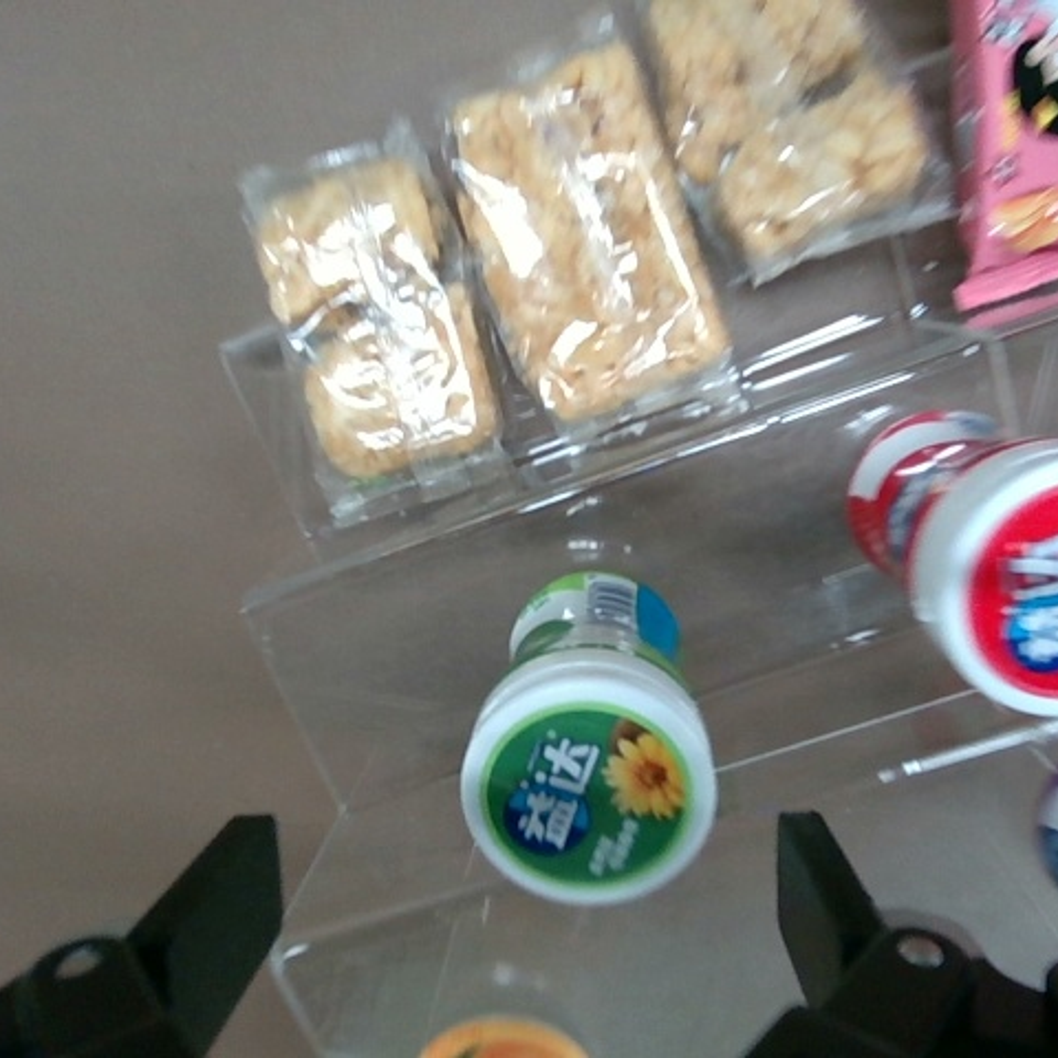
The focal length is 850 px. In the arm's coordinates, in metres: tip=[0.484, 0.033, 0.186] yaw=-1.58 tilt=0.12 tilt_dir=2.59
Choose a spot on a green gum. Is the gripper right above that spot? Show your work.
Green gum: pixel (585, 781)
Going straight down, the gripper lands at: (551, 755)
Gap right in the image ≈ 0.007 m
Gap up in the image ≈ -0.006 m
Image right, in the arm's axes = (cos(yaw), sin(yaw)) = (cos(-1.58), sin(-1.58)) = (-0.009, -1.000)
Image up, in the arm's axes = (-sin(yaw), cos(yaw)) = (1.000, -0.009)
Move = gap right * image right + gap up * image up = 0.007 * (-0.009, -1.000) + (-0.006) * (1.000, -0.009) = (-0.006, -0.007) m
Goal = tip + move = (0.484, 0.033) + (-0.006, -0.007) = (0.478, 0.026) m
Length of the move = sqrt((-0.006)^2 + (-0.007)^2) = 0.009 m
Lined up (within 0.02 m)? 0.009 < 0.02, so yes
